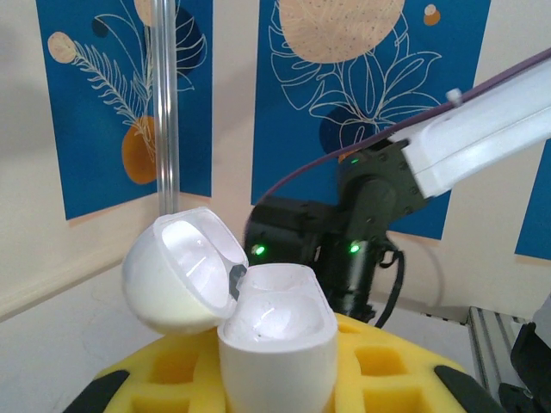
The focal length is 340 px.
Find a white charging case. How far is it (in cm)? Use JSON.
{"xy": [277, 335], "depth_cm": 5.4}
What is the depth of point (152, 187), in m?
0.854
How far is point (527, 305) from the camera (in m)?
0.630
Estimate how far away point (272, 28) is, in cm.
69.3
